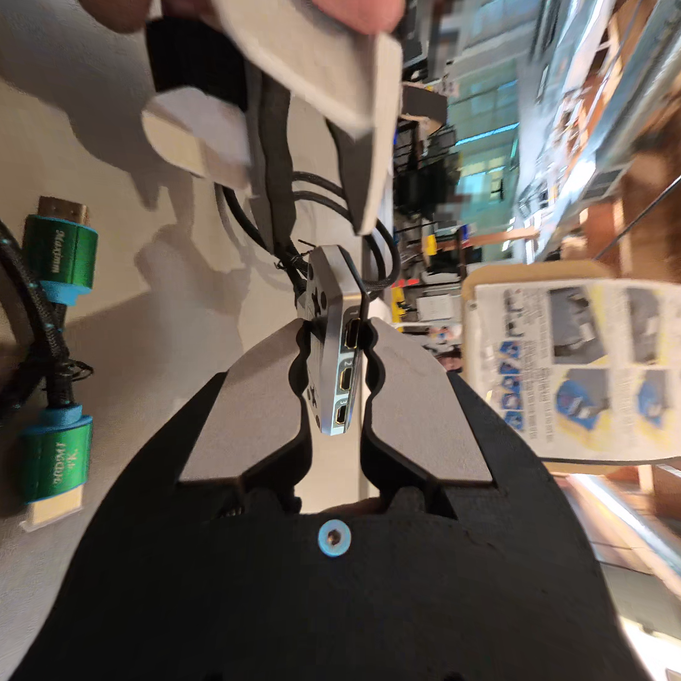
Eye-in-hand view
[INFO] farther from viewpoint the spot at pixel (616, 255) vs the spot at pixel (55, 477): The spot at pixel (616, 255)
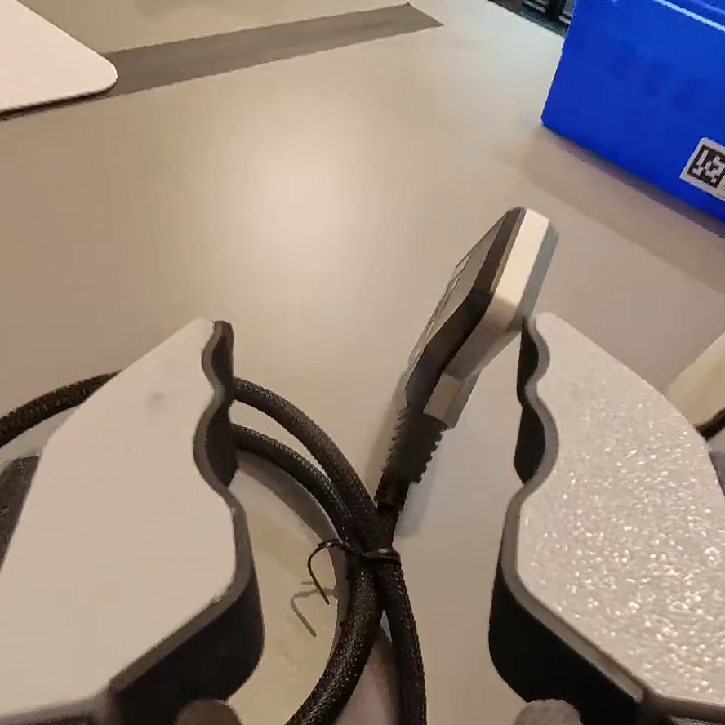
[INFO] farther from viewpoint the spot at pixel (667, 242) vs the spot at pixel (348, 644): The spot at pixel (667, 242)
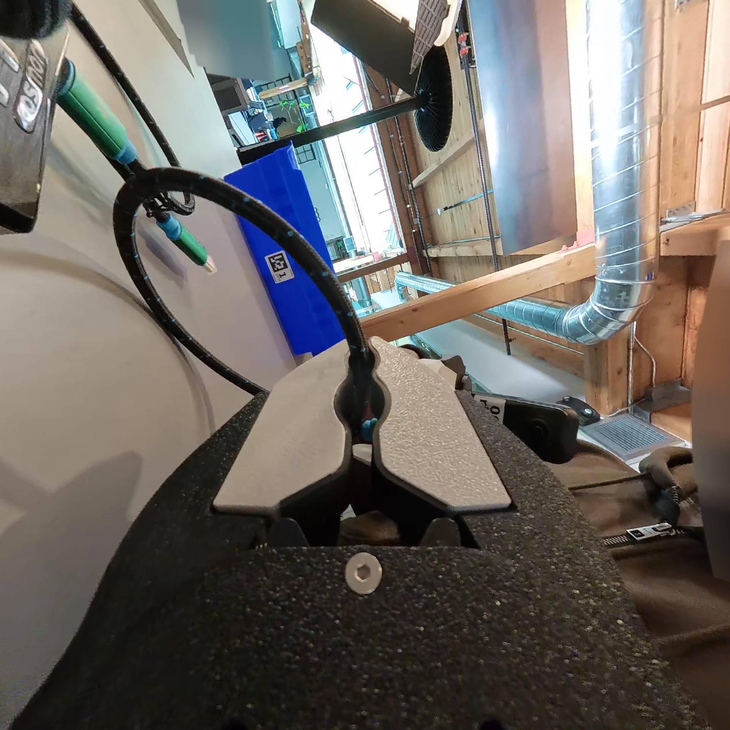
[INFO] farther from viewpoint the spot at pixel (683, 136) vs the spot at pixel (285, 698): The spot at pixel (683, 136)
